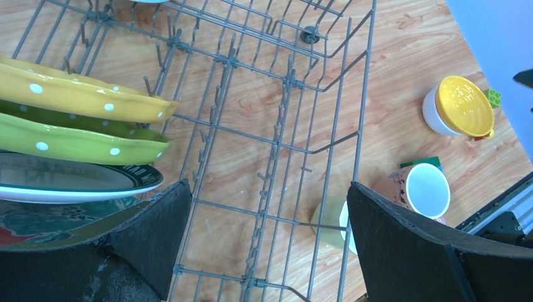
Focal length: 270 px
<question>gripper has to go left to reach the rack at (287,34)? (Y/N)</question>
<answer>N</answer>
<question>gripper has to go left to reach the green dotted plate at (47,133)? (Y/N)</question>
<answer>Y</answer>
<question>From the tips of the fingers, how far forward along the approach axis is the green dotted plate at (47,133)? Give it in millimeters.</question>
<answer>~47 mm</answer>
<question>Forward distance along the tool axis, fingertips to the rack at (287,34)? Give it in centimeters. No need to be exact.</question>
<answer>~41 cm</answer>
